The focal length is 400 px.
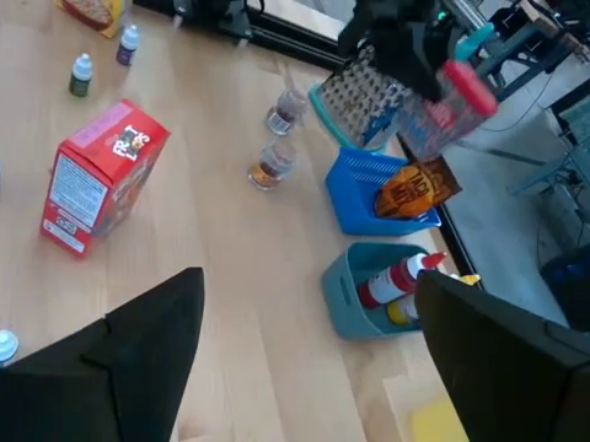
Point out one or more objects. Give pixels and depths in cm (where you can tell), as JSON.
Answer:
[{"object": "red carton", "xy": [103, 176], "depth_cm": 25.2}, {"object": "jar", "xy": [461, 90], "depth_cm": 38.9}, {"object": "blue tray", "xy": [368, 213]}, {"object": "brown packet", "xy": [416, 192], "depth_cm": 55.0}]

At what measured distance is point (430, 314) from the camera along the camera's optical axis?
0.100 meters

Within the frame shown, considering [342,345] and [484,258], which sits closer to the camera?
[342,345]

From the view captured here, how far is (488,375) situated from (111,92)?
0.470 metres

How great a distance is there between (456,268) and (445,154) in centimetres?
237.5

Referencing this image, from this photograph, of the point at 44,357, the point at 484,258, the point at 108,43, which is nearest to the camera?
the point at 44,357

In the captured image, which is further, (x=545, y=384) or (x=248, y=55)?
(x=248, y=55)

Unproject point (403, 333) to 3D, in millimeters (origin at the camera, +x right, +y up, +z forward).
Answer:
(121, -126, 454)

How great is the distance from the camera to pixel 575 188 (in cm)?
305.8

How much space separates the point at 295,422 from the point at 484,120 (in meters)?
0.339

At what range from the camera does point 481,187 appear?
2935 mm

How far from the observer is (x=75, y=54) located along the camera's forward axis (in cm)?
43.8

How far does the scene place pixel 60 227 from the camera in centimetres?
30.6

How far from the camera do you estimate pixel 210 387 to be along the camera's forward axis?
0.342m

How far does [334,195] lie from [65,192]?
35.1 cm

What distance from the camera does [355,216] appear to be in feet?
1.667

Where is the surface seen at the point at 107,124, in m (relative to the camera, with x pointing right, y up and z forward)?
(-0.129, 0.066, 0.269)

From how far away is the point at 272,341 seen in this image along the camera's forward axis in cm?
39.8
